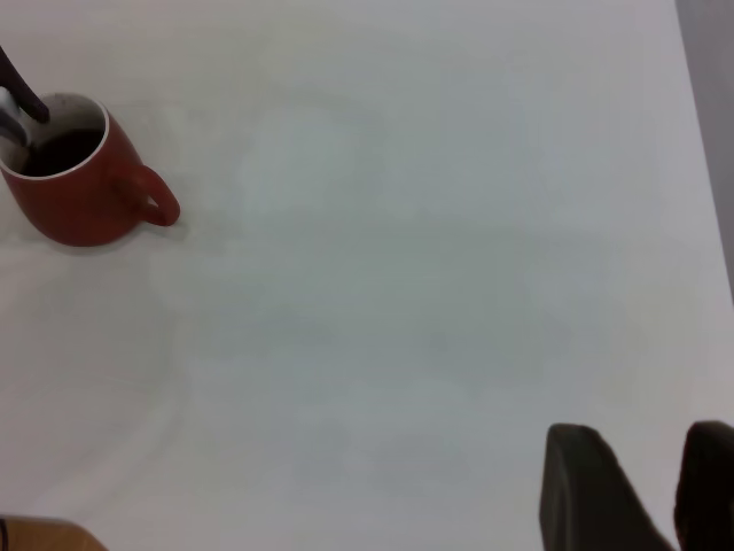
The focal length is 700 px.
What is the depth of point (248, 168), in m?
0.592
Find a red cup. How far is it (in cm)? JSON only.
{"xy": [85, 206], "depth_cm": 52.3}
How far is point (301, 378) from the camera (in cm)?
50.2
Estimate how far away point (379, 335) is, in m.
0.518
